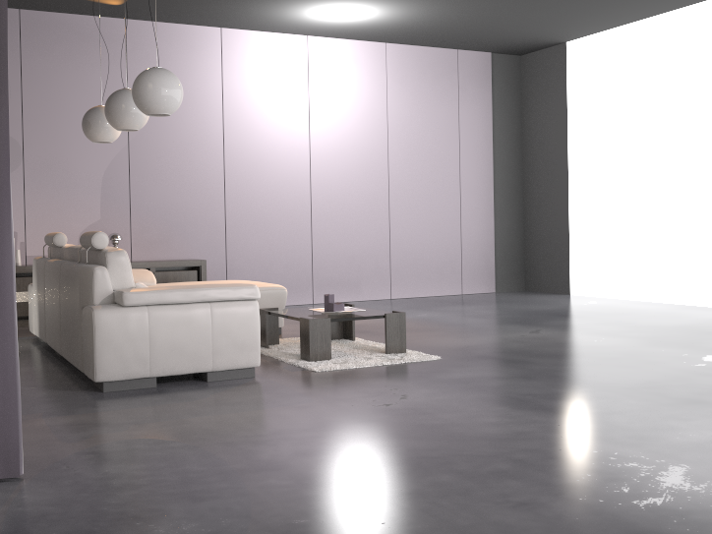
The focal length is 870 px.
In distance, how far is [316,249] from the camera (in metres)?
9.78

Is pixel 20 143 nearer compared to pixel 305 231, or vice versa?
pixel 20 143

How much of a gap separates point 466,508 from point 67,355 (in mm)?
3435

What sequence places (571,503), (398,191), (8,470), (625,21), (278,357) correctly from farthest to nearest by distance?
(398,191)
(625,21)
(278,357)
(8,470)
(571,503)

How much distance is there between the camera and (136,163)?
8.84 meters

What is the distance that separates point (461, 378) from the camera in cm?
486

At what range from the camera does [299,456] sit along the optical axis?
10.7ft

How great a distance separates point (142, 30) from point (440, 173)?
150 inches

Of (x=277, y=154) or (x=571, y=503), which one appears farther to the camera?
(x=277, y=154)

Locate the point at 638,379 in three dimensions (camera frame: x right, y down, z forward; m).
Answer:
(1.53, 0.61, 4.71)

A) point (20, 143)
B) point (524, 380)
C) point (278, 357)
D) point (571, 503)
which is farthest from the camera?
point (20, 143)

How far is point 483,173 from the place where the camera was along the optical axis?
10768 mm

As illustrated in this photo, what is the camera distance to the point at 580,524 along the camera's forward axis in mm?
2464

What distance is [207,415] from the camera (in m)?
4.02

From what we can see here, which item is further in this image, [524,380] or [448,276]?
[448,276]

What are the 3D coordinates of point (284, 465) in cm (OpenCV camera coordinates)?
(-26, 71, 315)

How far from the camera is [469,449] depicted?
3.31 m

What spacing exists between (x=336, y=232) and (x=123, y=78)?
9.33 feet

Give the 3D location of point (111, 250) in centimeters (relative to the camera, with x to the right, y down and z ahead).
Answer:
(-138, -10, 493)

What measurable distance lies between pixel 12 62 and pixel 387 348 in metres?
4.98

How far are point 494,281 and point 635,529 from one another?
337 inches

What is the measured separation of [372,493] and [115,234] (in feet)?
20.6

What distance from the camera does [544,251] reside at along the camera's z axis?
1076 centimetres
